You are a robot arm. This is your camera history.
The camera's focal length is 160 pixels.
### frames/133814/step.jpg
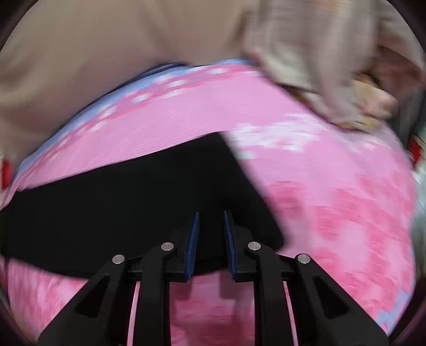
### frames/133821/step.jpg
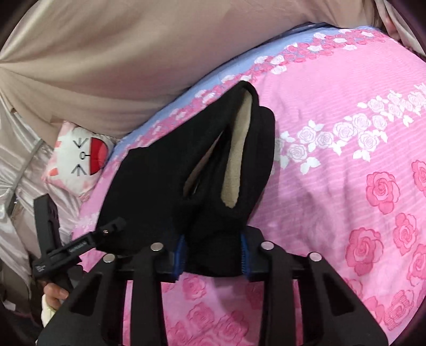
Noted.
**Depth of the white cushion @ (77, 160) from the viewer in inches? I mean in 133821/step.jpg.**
23.6 inches

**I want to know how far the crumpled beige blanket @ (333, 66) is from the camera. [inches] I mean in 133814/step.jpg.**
6.7 inches

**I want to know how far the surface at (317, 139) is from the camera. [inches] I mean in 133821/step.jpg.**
5.5 inches

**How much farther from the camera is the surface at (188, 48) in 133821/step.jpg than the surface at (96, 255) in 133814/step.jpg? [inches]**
7.5 inches

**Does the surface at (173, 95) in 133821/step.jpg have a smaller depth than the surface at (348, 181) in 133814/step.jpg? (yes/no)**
no

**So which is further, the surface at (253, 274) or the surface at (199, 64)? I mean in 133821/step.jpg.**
the surface at (199, 64)

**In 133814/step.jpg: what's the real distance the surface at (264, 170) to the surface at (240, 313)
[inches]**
5.3 inches

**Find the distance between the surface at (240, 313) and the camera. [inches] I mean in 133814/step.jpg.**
3.4 inches

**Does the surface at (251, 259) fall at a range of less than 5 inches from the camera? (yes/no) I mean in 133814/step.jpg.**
yes

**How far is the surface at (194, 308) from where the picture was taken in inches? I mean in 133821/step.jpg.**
4.7 inches

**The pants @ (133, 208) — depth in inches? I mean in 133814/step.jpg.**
6.0 inches

